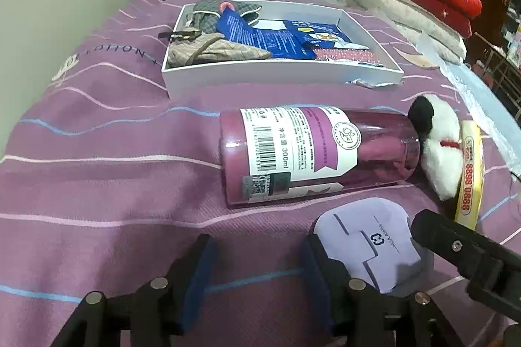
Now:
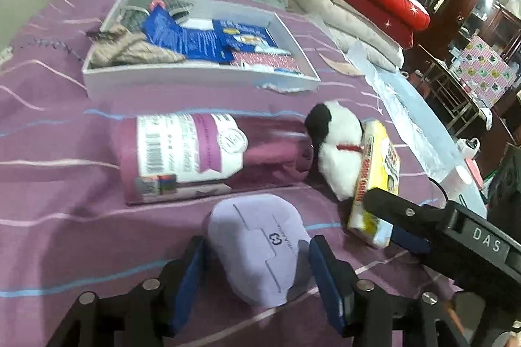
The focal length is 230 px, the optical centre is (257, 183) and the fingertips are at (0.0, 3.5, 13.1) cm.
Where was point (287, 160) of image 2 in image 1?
[397, 156]
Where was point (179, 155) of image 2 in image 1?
[293, 151]
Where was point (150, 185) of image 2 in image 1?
[260, 184]
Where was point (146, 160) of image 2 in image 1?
[255, 157]
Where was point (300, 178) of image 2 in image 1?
[406, 176]
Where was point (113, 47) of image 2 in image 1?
[191, 45]
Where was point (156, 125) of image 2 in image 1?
[264, 119]
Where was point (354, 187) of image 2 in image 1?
[456, 187]
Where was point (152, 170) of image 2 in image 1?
[263, 167]
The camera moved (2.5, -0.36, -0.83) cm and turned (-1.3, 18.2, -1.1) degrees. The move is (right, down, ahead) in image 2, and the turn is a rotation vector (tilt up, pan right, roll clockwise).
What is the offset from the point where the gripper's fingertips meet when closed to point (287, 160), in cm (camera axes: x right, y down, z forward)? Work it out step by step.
In image 1: (397, 156)
Lens distortion: too large to triangulate
Depth ~ 15.5 cm
Right of the camera = (x - centre x) * depth / focal length = (287 - 257) * 15.5 / 230 = 2.0 cm
Down from the camera = (y - centre y) * depth / focal length = (160 - 183) * 15.5 / 230 = -1.6 cm
From the fingertips = (right, down, depth) - fingertips = (2.0, -1.6, 15.5) - (0.0, 3.5, 13.1) = (2.0, -5.1, 2.4) cm
Between the fingers? no
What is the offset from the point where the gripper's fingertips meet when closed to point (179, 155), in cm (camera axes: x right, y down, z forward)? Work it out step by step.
In image 1: (293, 151)
Lens distortion: too large to triangulate
Depth ~ 11.9 cm
Right of the camera ~ -4.2 cm
Down from the camera ~ -1.5 cm
From the fingertips = (right, down, depth) - fingertips = (-4.2, -1.5, 11.9) - (0.0, 3.5, 13.1) = (-4.2, -5.0, -1.2) cm
Between the fingers? no
